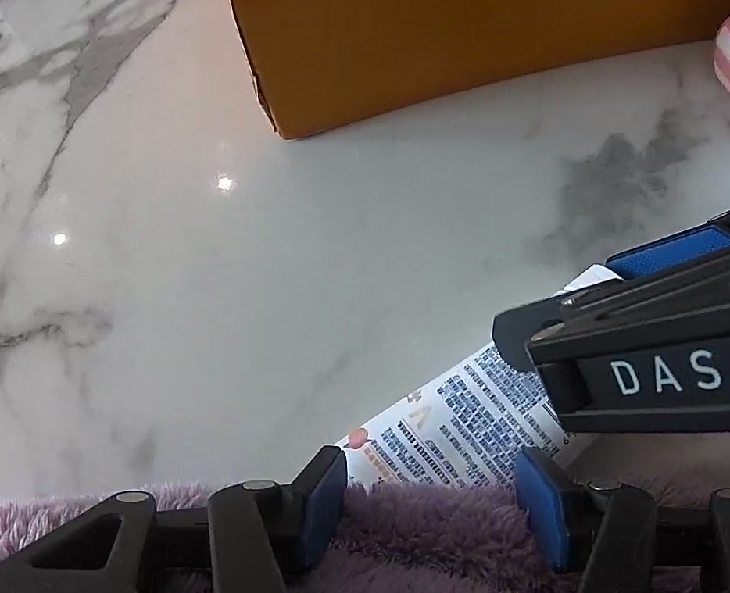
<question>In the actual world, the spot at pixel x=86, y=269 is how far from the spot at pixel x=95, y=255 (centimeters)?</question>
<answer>I'd say 0.7 centimeters.</answer>
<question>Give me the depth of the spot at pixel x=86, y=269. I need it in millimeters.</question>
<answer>Depth: 214 millimeters.</answer>
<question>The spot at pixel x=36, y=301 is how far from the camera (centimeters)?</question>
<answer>21.2 centimeters from the camera.</answer>
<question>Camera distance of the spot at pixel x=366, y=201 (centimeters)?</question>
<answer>20.8 centimeters from the camera.</answer>
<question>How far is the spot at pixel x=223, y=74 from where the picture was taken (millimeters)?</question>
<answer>The depth is 249 millimeters.</answer>
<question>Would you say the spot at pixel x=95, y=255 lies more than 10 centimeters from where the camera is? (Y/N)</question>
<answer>Y.</answer>
